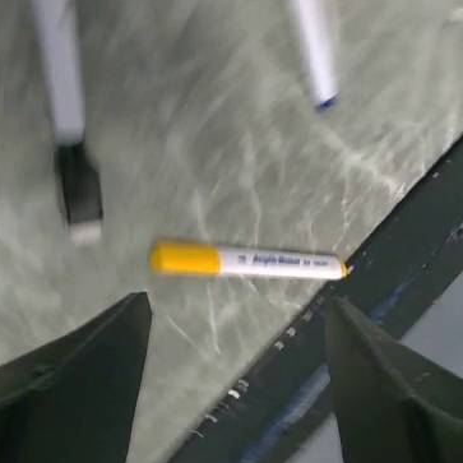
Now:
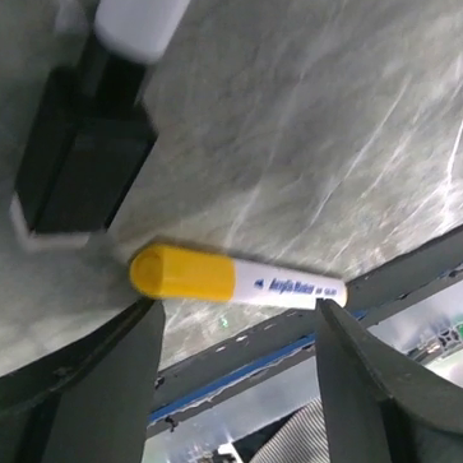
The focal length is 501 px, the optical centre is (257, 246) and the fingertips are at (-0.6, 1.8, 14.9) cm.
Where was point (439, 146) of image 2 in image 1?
[310, 129]
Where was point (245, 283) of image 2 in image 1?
[229, 259]
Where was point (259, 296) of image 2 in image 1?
[248, 267]
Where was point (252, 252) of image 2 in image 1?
[231, 240]
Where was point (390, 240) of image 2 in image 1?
[351, 212]
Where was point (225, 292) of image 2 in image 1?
[214, 267]
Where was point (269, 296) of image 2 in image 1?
[258, 267]
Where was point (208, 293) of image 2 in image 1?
[201, 269]
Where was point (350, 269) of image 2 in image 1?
[338, 247]
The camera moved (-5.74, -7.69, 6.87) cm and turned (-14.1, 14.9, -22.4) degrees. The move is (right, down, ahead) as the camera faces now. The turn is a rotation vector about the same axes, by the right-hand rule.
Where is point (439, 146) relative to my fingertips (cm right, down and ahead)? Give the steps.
Same point in image 1: (310, 129)
Lens distortion: small
Without the rotation = (310, 129) rotated by (14.1, -14.9, 22.4) degrees = (250, -2)
Parallax in x = 250 − 439 = -189 px
Pixels from centre = 250 − 257 = -7 px
Depth = (focal length × move right − pixels from centre × move ahead) / parallax = (501 × (-5.74) − (-7) × 6.87) / (-189) = (-2875.74 − (-48.09)) / (-189) = -2827.65 / (-189) = 15.0 cm
Right of the camera = (x − centre x) × depth / focal length = (439 − 257) × 15.0 / 501 = 5.4 cm
Down from the camera = (y − centre y) × depth / focal length = (146 − 246) × 15.0 / 501 = -3.0 cm
Offset = (right, down, depth) − fingertips = (5.4, -3.0, 15.0) − (-0.6, 1.8, 14.9) = (6.0, -4.8, 0.1) cm
Would the fingertips close on that exact spot? no
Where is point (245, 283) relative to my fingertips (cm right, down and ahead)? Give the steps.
Same point in image 1: (229, 259)
Lens distortion: small
Without the rotation = (229, 259) rotated by (14.1, -14.9, 22.4) degrees = (116, 94)
Parallax in y = 94 − 283 = -189 px
Pixels from centre = 94 − 246 = -152 px
Depth = (focal length × move down − pixels from centre × move ahead) / parallax = (501 × (-7.69) − (-152) × 6.87) / (-189) = (-3852.69 − (-1044.24)) / (-189) = -2808.45 / (-189) = 14.9 cm
Right of the camera = (x − centre x) × depth / focal length = (245 − 257) × 14.9 / 501 = -0.4 cm
Down from the camera = (y − centre y) × depth / focal length = (283 − 246) × 14.9 / 501 = 1.1 cm
Offset = (right, down, depth) − fingertips = (-0.4, 1.1, 14.9) − (-0.6, 1.8, 14.9) = (0.2, -0.7, 0.0) cm
Would the fingertips close on that exact spot? maybe
